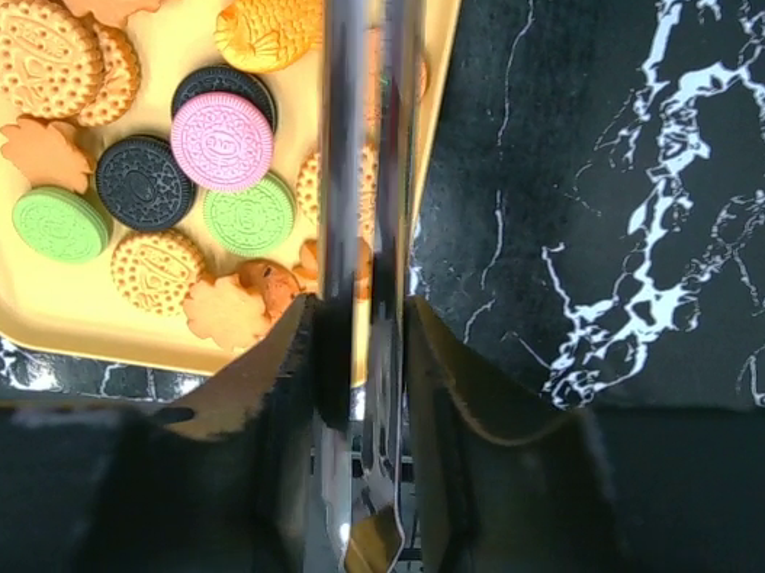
[request] Should a person facing the camera turn right to look at the black cookie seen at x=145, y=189?
[reply] Yes
[request] Of two statements, 'the black cookie is left of the centre' and 'the black cookie is right of the centre', which is true, the first or the second?
[reply] The first
